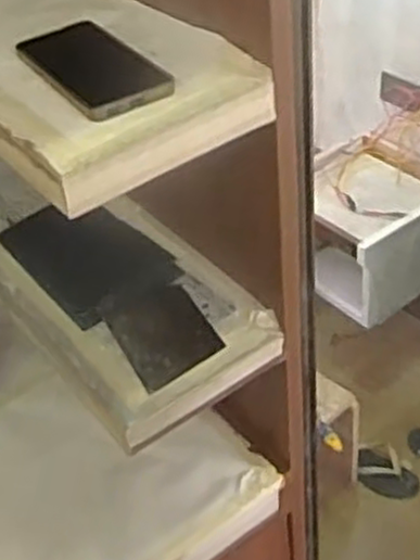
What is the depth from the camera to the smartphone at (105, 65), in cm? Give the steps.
Edges: (15, 46), (175, 89)
Actual size across the view ≈ 14.2 cm
Size in the image = √((175 - 15)² + (89 - 46)²) = 166 px
Focal length ≈ 800 px
Depth = focal length × actual size / size in the image = 800 × 14.2 / 166 = 68.4 cm
